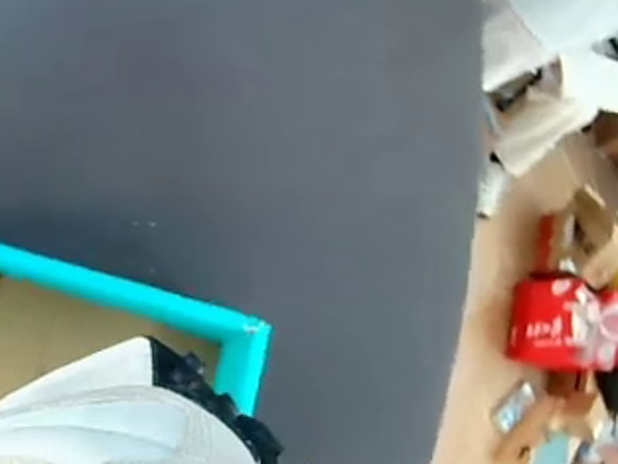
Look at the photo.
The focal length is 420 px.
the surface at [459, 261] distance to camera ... 17 in
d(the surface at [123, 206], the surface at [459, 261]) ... 14 in
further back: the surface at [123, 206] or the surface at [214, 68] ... the surface at [214, 68]
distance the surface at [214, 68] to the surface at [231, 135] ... 3 in
